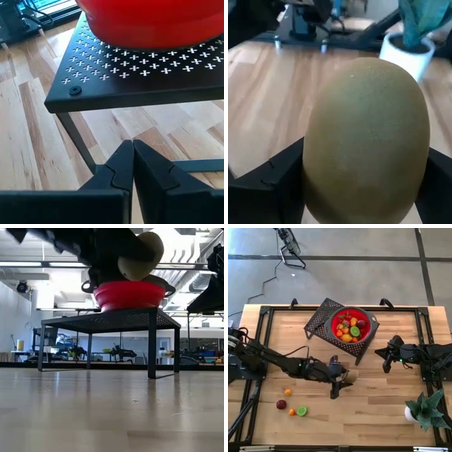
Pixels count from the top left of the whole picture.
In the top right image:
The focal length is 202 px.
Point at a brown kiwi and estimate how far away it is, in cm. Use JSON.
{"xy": [365, 140], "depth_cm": 6.9}
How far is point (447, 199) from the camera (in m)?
0.067
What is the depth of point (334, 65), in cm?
44.7
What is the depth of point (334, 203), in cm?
7.3
